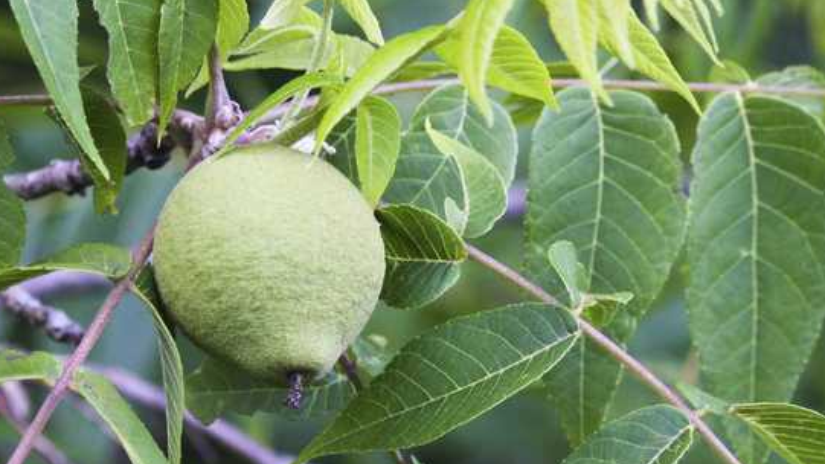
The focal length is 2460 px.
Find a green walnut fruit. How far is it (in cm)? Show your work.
Pixel: (269, 261)
Edges: (192, 170), (345, 347)
Span in the image = √((345 - 192)² + (347 - 170)²) = 234 px
True span ≈ 4.8 cm
Distance = focal length × true span / span in the image = 2460 × 4.8 / 234 = 50.5 cm
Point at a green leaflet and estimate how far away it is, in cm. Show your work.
Pixel: (761, 249)
Edges: (749, 463), (770, 99)
Span in the image = √((770 - 749)² + (463 - 99)²) = 365 px
True span ≈ 8.7 cm
Distance = focal length × true span / span in the image = 2460 × 8.7 / 365 = 58.6 cm
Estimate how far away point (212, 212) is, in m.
0.505
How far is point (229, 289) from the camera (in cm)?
50.4
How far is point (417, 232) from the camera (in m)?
0.538
